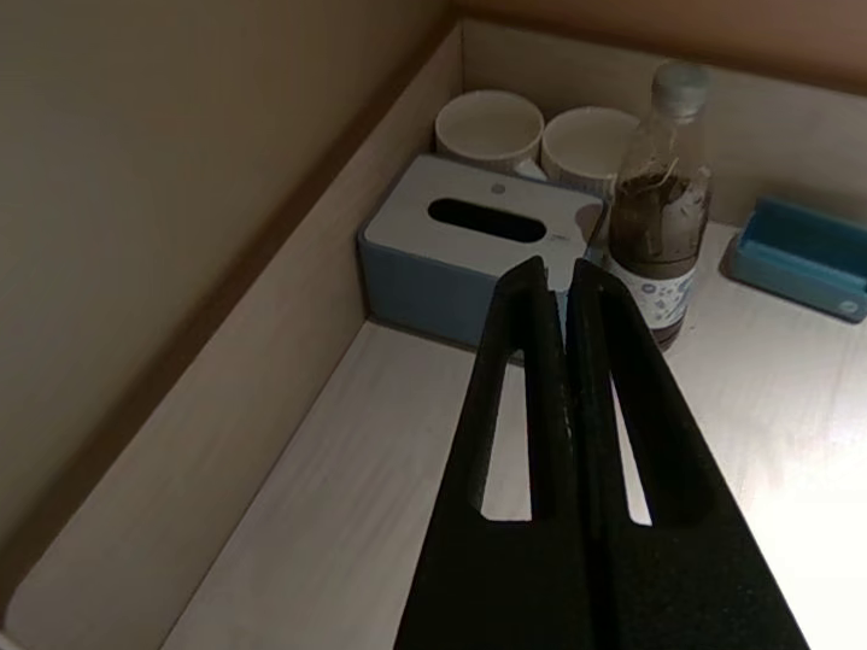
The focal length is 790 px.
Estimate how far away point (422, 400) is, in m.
0.580
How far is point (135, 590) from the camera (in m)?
0.421
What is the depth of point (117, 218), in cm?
35.2
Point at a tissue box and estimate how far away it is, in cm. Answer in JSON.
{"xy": [467, 220], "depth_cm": 57.7}
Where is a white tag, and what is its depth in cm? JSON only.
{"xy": [660, 296], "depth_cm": 54.7}
